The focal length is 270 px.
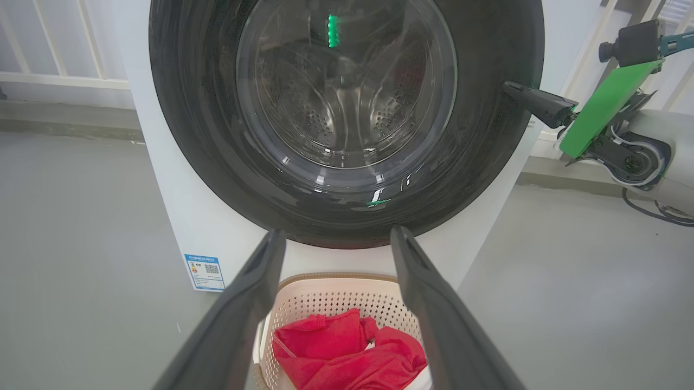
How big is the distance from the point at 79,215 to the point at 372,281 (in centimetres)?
95.2

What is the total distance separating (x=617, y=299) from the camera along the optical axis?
74.7cm

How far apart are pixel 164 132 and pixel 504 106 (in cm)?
48.1

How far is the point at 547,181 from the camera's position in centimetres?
132.9

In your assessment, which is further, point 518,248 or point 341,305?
point 518,248

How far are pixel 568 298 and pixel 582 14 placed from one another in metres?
0.74

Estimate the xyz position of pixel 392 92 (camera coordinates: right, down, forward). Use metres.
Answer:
(0.065, -0.173, 0.390)

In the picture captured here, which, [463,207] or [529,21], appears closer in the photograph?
[529,21]

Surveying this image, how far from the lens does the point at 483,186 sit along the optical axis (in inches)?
15.39

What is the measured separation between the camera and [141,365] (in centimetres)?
48.2

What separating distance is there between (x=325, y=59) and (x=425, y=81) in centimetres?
14.4

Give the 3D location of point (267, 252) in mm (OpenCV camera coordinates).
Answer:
(-27, 14, 88)

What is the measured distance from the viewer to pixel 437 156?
396mm

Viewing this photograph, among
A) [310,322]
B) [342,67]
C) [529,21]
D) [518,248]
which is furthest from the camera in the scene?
[518,248]

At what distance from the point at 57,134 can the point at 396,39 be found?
172.8 centimetres

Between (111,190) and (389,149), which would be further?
(111,190)

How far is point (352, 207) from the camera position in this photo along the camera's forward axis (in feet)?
1.45

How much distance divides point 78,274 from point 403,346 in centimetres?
79.4

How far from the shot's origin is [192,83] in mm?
332

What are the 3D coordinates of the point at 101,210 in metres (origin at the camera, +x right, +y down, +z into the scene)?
(-0.812, 0.002, 0.833)

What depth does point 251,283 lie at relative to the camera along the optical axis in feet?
0.25

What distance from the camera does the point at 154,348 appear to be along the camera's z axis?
20.12 inches

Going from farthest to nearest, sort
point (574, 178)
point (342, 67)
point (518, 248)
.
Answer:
point (574, 178) → point (518, 248) → point (342, 67)
